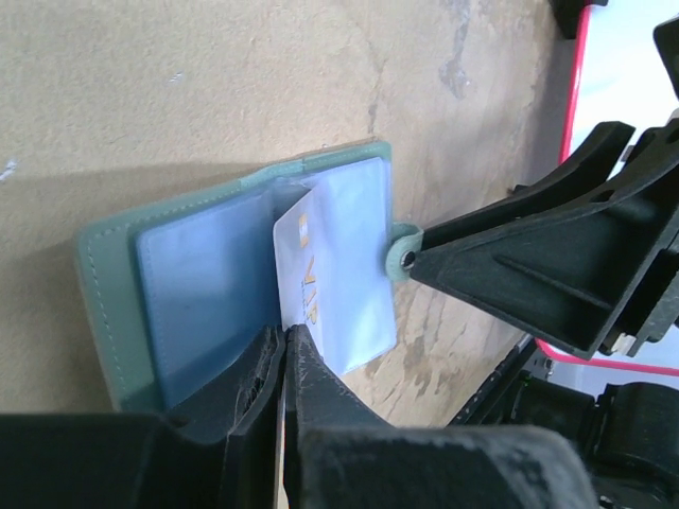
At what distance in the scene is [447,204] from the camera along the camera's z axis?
11.27 inches

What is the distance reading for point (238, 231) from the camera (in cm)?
14.2

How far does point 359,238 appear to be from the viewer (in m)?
0.198

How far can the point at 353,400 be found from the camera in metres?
0.086

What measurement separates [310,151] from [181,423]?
0.444ft

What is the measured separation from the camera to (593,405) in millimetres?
385

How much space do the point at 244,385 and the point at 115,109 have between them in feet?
0.281

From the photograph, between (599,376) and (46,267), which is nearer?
(46,267)

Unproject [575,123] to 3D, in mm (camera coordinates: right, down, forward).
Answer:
(179, -99, 357)

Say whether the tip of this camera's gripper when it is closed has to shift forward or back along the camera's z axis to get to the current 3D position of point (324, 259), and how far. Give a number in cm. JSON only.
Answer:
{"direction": "forward", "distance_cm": 3.3}

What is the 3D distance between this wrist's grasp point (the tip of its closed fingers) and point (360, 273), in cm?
6.3

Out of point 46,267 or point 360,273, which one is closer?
point 46,267

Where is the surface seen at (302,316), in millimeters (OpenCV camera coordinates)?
(-13, 22, 162)

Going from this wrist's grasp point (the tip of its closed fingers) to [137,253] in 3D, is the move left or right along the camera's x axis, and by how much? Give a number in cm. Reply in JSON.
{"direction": "left", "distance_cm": 3.7}

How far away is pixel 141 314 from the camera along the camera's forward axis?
0.122m

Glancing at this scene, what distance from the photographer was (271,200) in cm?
15.5

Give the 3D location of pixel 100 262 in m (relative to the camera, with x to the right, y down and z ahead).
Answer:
(-0.062, 0.002, 0.113)

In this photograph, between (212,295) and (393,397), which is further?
(393,397)

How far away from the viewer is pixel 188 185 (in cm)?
14.4

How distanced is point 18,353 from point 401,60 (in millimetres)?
199

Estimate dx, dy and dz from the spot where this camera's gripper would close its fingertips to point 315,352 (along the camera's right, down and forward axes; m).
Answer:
(0.011, -0.001, -0.031)

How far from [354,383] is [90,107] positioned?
0.587ft

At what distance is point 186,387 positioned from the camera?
0.437 feet

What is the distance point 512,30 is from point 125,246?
307mm

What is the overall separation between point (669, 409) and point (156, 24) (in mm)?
408

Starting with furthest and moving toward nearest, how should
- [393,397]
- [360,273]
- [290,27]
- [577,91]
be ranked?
[577,91]
[393,397]
[360,273]
[290,27]

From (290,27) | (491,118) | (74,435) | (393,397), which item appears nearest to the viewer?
(74,435)
